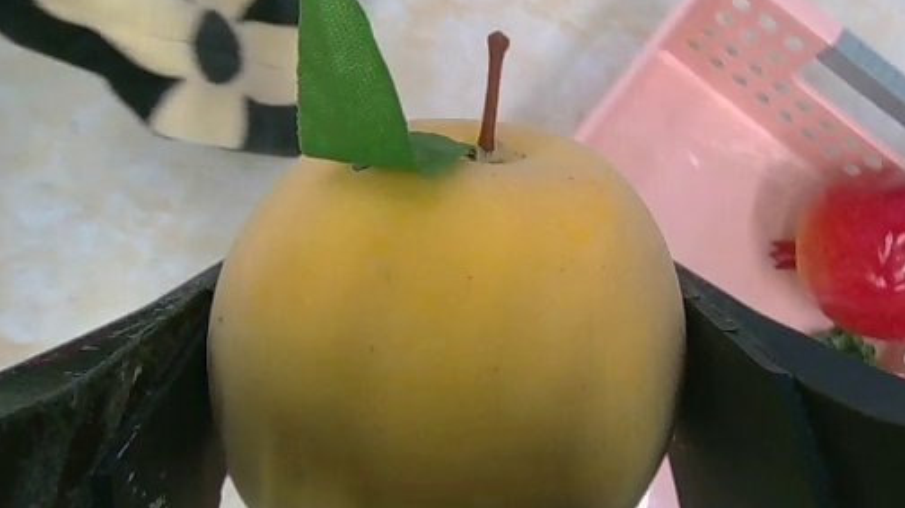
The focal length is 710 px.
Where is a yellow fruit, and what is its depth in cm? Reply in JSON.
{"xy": [448, 352], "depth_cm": 8.9}
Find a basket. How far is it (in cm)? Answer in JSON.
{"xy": [751, 103], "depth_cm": 36.9}
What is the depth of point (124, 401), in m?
0.087
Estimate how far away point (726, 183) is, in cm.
37.0
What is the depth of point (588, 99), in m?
0.373
